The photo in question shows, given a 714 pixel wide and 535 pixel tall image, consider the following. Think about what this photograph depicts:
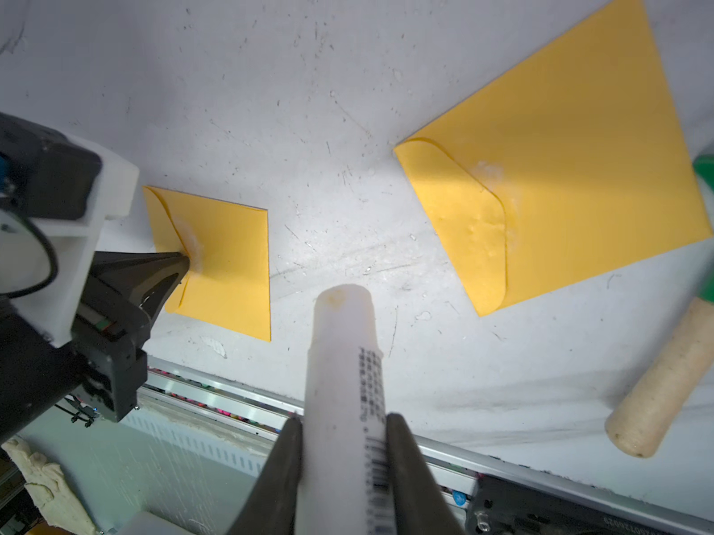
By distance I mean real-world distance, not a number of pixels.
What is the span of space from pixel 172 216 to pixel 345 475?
0.232 m

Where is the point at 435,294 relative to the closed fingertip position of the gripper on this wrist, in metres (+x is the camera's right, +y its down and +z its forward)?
(0.055, -0.033, 0.103)

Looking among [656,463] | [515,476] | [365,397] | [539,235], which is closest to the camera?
[365,397]

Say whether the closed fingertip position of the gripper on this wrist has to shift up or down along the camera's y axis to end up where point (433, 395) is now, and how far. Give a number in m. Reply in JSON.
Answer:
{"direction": "down", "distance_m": 0.041}

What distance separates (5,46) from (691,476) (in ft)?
1.818

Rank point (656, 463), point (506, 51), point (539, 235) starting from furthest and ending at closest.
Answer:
point (656, 463)
point (539, 235)
point (506, 51)

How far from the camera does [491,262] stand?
0.180m

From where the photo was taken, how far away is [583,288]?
0.175 metres

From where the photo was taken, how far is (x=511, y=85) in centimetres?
14.5

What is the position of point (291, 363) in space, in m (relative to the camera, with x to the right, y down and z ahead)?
(-0.058, 0.077, 0.260)

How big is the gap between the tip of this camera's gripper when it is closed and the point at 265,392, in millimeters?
218

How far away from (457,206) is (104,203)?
7.12 inches

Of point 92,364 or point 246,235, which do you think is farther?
point 246,235

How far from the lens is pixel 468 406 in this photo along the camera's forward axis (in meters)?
0.228

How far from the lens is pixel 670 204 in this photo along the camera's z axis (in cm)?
14.8

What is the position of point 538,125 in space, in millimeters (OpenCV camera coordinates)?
(87, -64, 149)

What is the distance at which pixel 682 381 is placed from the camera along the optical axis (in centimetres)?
16.0

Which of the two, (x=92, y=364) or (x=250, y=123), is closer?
(x=92, y=364)

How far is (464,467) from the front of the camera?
25.6 centimetres

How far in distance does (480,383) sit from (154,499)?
550mm

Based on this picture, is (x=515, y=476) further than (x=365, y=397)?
Yes

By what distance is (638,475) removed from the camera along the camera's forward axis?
214 mm

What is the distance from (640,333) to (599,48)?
0.140m

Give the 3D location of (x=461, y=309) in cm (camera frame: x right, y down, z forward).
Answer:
(6.7, 2.5, 19.8)

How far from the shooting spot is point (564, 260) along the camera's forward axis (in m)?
0.169

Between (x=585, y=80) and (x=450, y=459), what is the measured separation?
256 mm

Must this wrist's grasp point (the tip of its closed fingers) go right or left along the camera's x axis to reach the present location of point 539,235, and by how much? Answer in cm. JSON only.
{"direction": "right", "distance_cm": 10.3}
